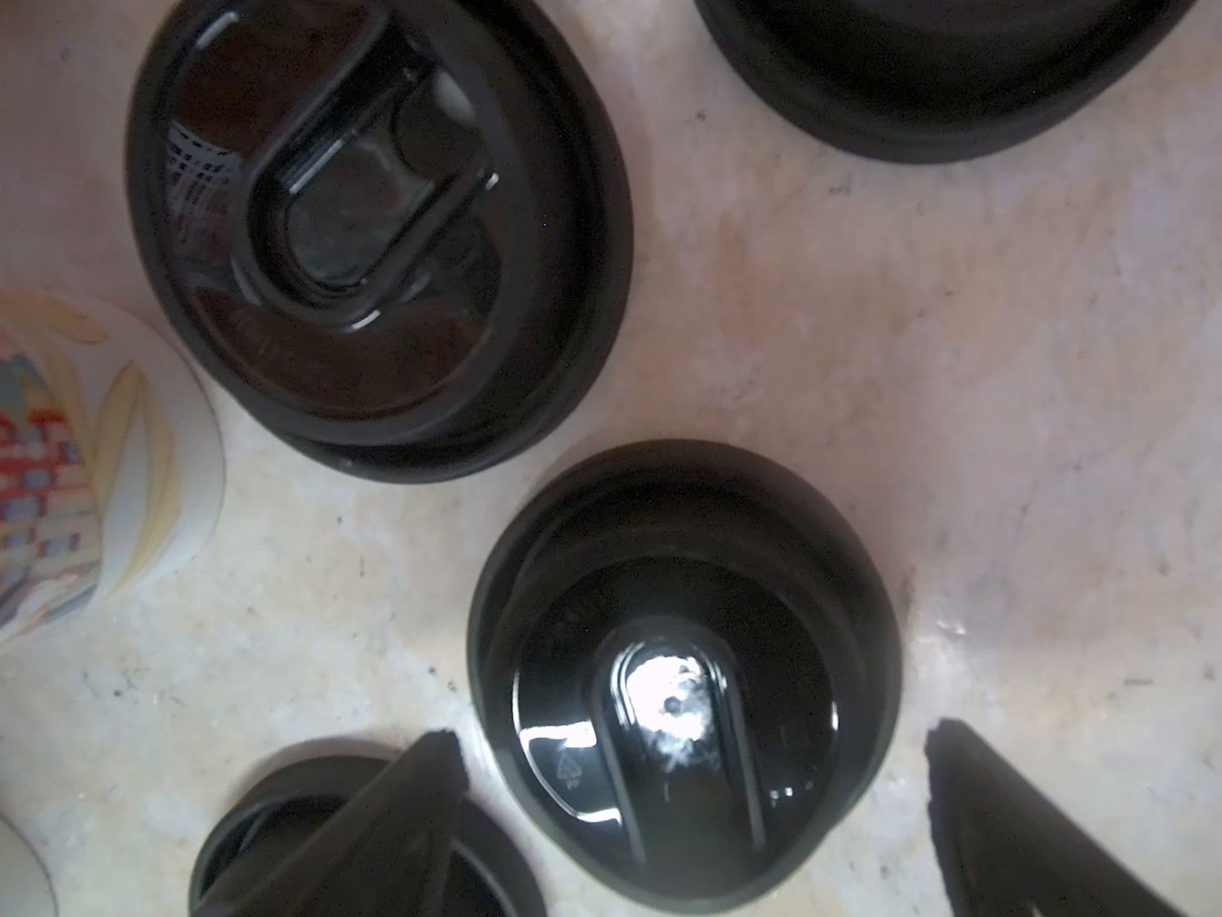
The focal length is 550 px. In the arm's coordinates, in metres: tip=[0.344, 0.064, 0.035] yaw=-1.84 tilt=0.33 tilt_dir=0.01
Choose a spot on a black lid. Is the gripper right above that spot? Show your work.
Black lid: at (684, 676)
Going straight down, the gripper lands at: (695, 744)
Offset right in the image: about -0.003 m
Offset up in the image: about 0.014 m
Image right, in the arm's axes = (cos(yaw), sin(yaw)) = (cos(-1.84), sin(-1.84)) = (-0.266, -0.964)
Image up, in the arm's axes = (-sin(yaw), cos(yaw)) = (0.964, -0.266)
Move = offset right * image right + offset up * image up = -0.003 * (-0.266, -0.964) + 0.014 * (0.964, -0.266) = (0.014, -0.001) m
New position = tip + move = (0.344, 0.064) + (0.014, -0.001) = (0.358, 0.063) m
Distance to move = sqrt(0.014^2 + (-0.001)^2) = 0.014 m
Lined up (within 0.02 m)? 0.014 < 0.02, so yes
